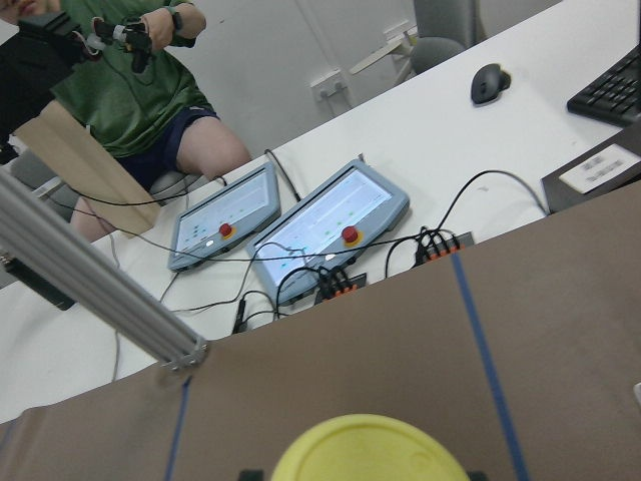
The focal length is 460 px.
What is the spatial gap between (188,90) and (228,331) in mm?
988

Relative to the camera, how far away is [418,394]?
0.476 meters

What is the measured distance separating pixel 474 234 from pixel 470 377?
30.5cm

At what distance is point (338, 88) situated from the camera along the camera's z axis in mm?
2403

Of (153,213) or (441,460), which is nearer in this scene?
(441,460)

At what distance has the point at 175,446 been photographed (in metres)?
0.588

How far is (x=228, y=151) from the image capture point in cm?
134.9

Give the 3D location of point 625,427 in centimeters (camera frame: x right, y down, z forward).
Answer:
(24.4, 15.1, 36.9)

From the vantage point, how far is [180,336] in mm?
633

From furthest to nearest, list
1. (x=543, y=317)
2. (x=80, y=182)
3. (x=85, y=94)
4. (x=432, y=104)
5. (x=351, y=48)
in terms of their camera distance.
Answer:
1. (x=351, y=48)
2. (x=85, y=94)
3. (x=80, y=182)
4. (x=432, y=104)
5. (x=543, y=317)

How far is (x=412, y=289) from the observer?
569 millimetres

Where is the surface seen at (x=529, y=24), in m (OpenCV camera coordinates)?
(0.462, -0.478, 1.029)

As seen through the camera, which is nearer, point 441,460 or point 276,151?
point 441,460

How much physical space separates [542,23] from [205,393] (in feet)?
3.295

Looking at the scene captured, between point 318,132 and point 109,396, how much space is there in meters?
0.770

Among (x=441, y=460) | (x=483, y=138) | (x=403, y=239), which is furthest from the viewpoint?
(x=483, y=138)

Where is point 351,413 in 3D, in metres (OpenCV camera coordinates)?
(0.031, 0.187, 0.497)

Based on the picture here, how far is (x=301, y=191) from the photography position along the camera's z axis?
40.89 inches

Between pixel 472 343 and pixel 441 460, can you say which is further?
pixel 472 343

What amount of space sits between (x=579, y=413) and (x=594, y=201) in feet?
0.810

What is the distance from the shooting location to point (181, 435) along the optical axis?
0.596 metres

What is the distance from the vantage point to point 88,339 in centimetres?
108.0

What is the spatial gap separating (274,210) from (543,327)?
644 millimetres
